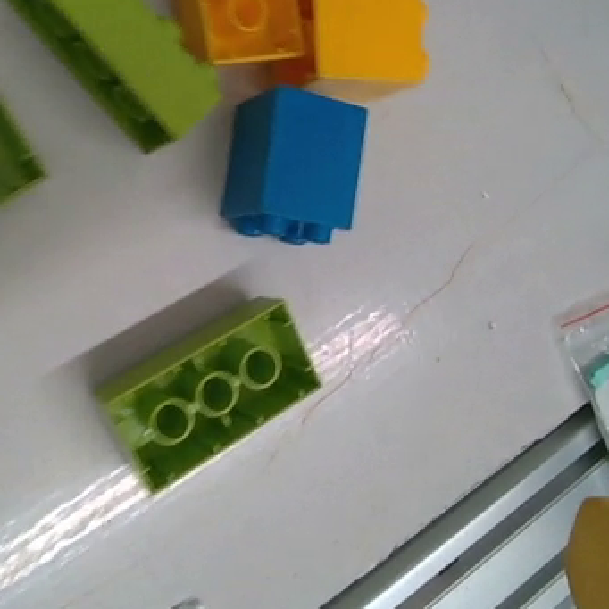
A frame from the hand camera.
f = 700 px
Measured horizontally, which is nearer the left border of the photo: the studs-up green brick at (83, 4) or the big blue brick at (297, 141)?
The studs-up green brick.
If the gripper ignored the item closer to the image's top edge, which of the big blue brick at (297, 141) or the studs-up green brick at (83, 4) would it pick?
The big blue brick.
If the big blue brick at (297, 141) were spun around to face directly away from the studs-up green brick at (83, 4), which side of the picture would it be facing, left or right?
Right.
